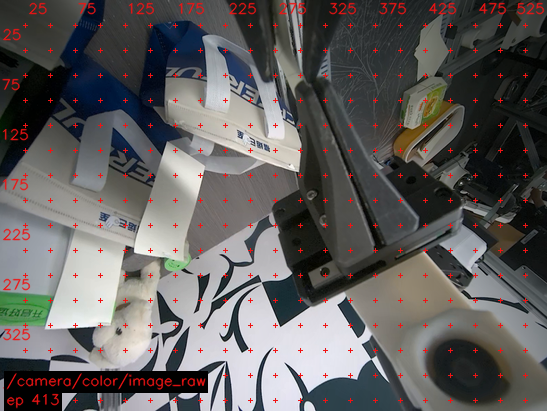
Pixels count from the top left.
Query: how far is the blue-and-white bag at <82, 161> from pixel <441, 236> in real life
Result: about 12.5 in
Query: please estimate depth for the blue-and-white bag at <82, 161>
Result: about 9.5 in
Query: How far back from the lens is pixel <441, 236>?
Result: about 5.0 in
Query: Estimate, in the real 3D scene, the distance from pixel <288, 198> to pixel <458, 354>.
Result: about 4.6 in
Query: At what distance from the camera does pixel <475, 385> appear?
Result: about 2.7 in
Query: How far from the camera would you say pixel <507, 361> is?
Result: about 2.7 in
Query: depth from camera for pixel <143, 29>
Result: about 13.9 in
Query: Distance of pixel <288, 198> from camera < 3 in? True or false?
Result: false
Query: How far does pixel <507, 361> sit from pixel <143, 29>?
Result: about 19.3 in
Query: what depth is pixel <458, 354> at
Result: about 3.0 in
